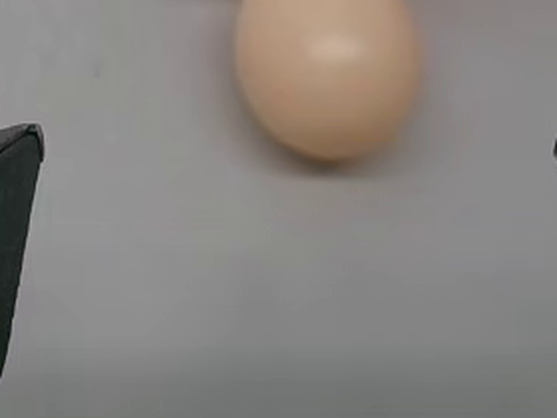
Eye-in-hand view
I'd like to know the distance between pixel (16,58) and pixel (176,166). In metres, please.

Approx. 0.043 m

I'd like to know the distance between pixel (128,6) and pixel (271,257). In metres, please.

Approx. 0.069 m

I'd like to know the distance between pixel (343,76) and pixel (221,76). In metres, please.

Approx. 0.034 m

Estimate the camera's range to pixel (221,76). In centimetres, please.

Approx. 17.3 cm

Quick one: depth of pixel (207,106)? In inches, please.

Approx. 6.6 in

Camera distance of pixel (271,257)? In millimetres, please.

Approx. 154 mm

